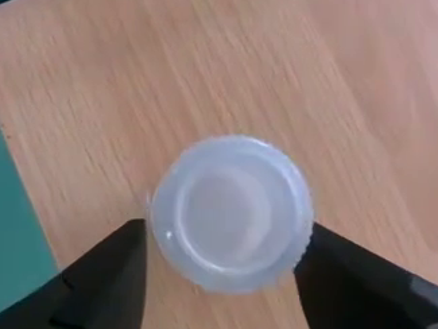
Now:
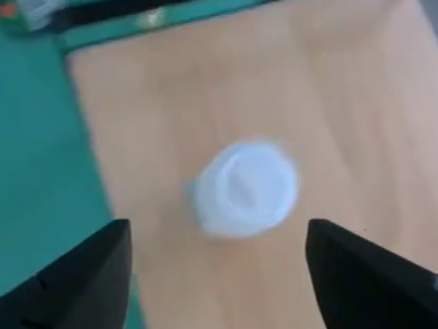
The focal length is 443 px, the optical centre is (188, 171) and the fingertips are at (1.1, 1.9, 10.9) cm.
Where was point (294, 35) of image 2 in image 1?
out of view
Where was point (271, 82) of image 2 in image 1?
[258, 28]
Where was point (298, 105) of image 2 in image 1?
[301, 57]
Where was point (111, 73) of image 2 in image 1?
[24, 43]
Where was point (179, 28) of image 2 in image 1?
out of view
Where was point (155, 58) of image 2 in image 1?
[86, 13]
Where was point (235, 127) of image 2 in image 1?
[211, 101]
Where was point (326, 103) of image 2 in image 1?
[342, 49]
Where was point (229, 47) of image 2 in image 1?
out of view
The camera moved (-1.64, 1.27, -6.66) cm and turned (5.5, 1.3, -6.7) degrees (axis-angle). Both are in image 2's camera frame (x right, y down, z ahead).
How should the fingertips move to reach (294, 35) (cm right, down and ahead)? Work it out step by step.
Match in image 1: out of view, so can't triangulate
Estimated depth ≈ 22.9 cm
Right of the camera = (x - centre x) * depth / focal length = (294 - 188) * 22.9 / 443 = 5.5 cm
Down from the camera = (y - centre y) * depth / focal length = (35 - 171) * 22.9 / 443 = -7.0 cm
From the fingertips = (right, down, depth) - fingertips = (5.5, -7.0, 22.9) - (1.1, 1.9, 10.9) = (4.4, -8.9, 12.0) cm
Is that point where the fingertips would close? no
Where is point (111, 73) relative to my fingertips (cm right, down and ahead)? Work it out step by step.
Match in image 1: (24, 43)
Lens distortion: small
With the camera's turn undone = (24, 43) rotated by (-5.5, -1.3, 6.7) degrees = (30, 69)
Shift in x = 30 - 111 = -81 px
Pixels from centre = 30 - 188 = -158 px
Depth = (focal length * move right - pixels from centre * move ahead) / shift = (443 * (-1.64) - (-158) * (-6.66)) / (-81) = (-726.52 - 1052.28) / (-81) = -1778.8 / (-81) = 22.0 cm
Right of the camera = (x - centre x) * depth / focal length = (111 - 188) * 22.0 / 443 = -3.8 cm
Down from the camera = (y - centre y) * depth / focal length = (73 - 171) * 22.0 / 443 = -4.9 cm
From the fingertips = (right, down, depth) - fingertips = (-3.8, -4.9, 22.0) - (1.1, 1.9, 10.9) = (-4.9, -6.8, 11.1) cm
Is that point where the fingertips would close? no
